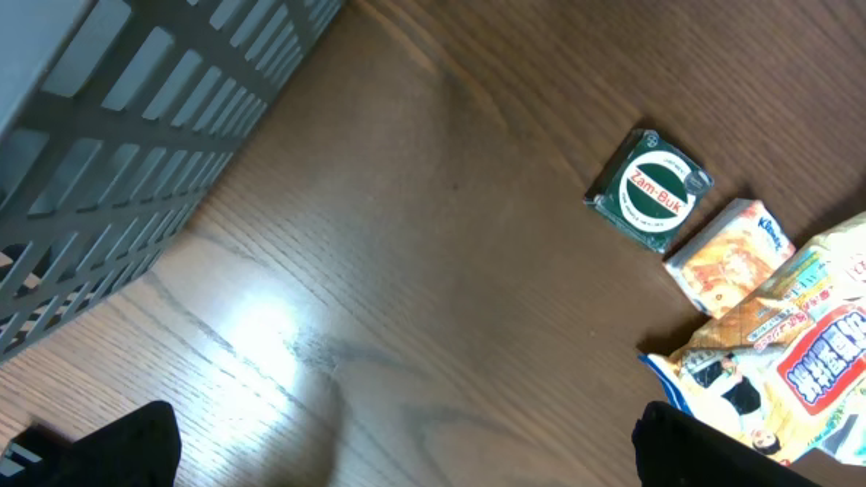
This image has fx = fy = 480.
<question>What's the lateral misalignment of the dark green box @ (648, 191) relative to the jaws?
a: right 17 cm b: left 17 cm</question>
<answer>a: right 17 cm</answer>
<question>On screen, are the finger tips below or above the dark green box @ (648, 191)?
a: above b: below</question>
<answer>b: below</answer>
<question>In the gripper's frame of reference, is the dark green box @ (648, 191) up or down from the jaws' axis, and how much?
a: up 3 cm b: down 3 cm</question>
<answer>b: down 3 cm</answer>
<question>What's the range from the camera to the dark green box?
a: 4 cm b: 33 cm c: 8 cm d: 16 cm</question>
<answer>b: 33 cm</answer>
